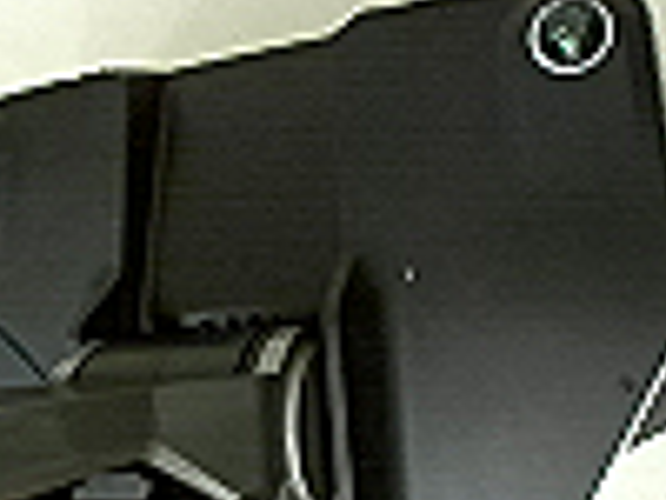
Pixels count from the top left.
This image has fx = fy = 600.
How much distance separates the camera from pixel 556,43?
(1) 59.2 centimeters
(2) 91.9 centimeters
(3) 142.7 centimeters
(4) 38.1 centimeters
(4)
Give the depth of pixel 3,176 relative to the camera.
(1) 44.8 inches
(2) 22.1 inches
(2)
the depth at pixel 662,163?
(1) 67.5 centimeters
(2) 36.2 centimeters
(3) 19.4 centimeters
(2)
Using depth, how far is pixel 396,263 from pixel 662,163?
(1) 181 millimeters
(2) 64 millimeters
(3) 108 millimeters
(1)
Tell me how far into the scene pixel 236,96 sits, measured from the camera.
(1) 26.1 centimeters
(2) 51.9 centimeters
(2)
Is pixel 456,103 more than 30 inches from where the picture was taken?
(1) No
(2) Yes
(1)
